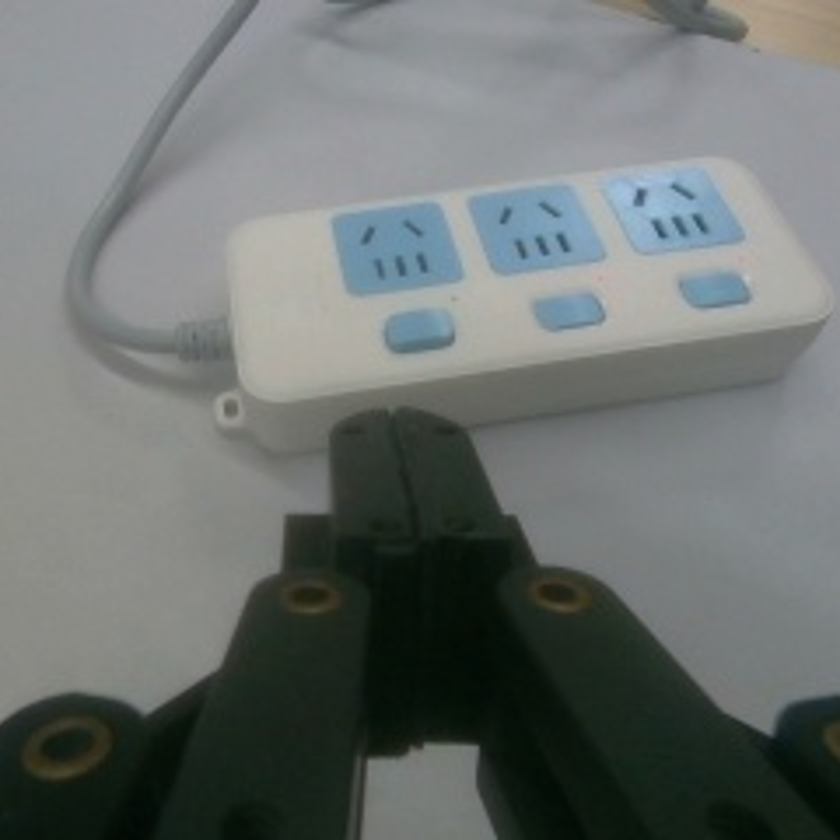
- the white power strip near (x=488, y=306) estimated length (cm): 17
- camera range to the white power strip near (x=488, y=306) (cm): 21
